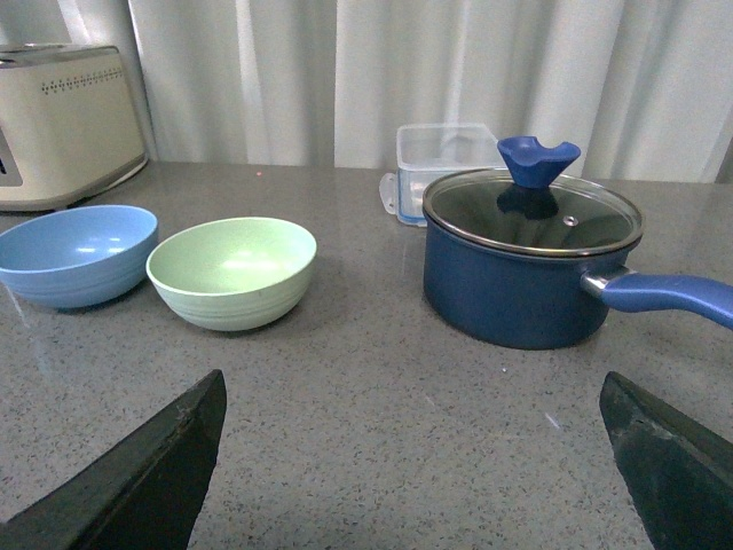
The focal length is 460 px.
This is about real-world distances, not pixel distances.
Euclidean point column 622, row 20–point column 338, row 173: 44.1 cm.
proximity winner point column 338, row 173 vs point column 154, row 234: Point column 154, row 234.
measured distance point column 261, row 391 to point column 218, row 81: 58.0 cm.
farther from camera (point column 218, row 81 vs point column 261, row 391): Point column 218, row 81.
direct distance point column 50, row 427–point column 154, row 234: 17.8 cm.
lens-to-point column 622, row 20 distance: 60.5 cm.
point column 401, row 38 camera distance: 65.1 cm.
